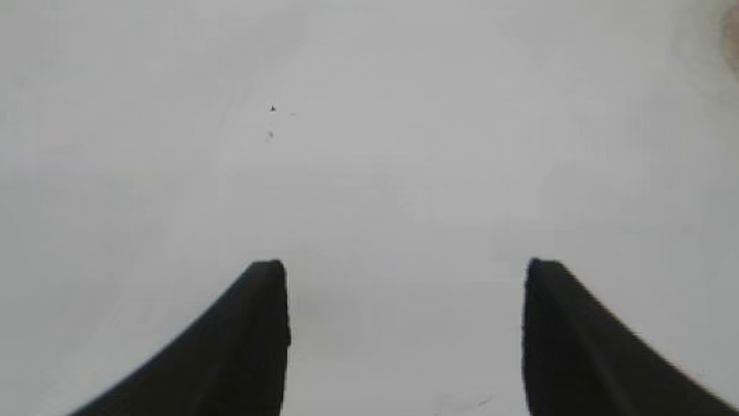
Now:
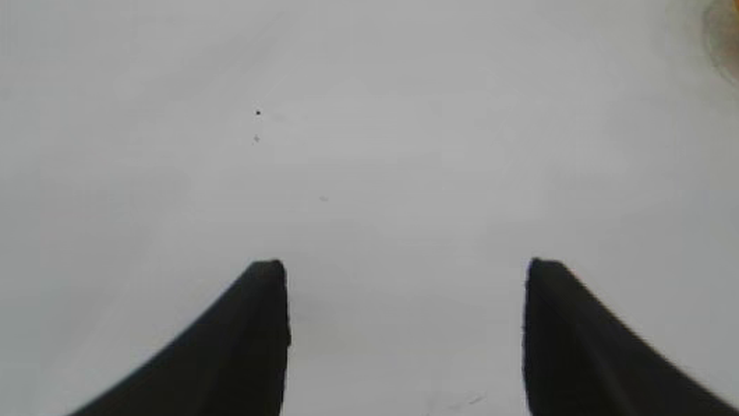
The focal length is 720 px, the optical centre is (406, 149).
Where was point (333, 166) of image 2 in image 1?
[344, 164]
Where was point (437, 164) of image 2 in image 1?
[448, 164]
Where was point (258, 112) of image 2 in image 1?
[273, 108]
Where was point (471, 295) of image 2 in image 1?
[479, 297]
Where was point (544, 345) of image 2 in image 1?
on the gripper
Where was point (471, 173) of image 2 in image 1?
[482, 175]
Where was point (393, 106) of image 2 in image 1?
[406, 106]
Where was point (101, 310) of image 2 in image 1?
[108, 302]
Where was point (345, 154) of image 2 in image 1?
[355, 152]
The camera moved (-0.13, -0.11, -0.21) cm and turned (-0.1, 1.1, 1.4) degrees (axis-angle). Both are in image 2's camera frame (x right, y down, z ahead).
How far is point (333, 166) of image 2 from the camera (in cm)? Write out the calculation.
Match in image 1: (344, 164)
Lens distortion: small
With the camera's turn undone = (344, 164) rotated by (0.1, -1.1, -1.4) degrees = (330, 164)
Shift in x = 330 - 333 = -3 px, too small to triangulate
Depth ≈ 42.5 cm
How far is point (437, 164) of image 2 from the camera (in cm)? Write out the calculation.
Match in image 1: (448, 164)
Lens distortion: small
With the camera's turn undone = (448, 164) rotated by (0.1, -1.1, -1.4) degrees = (434, 162)
Shift in x = 434 - 437 = -3 px, too small to triangulate
Depth ≈ 42.1 cm
